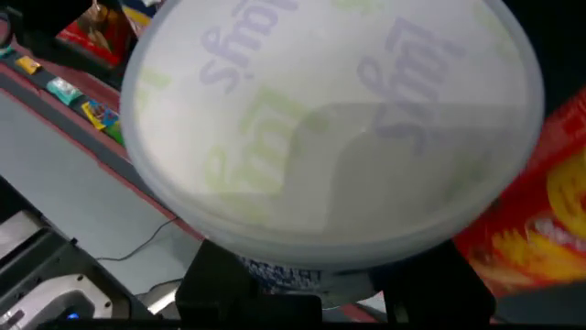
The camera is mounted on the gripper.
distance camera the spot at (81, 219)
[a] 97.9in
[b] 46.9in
b

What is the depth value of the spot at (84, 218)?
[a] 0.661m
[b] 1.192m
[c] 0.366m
b

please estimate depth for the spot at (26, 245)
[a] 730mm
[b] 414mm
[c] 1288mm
b

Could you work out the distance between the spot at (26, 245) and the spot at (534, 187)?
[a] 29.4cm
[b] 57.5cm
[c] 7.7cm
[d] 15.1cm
b

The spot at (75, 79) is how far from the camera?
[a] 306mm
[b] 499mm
b

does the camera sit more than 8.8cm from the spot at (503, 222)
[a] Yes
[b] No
a

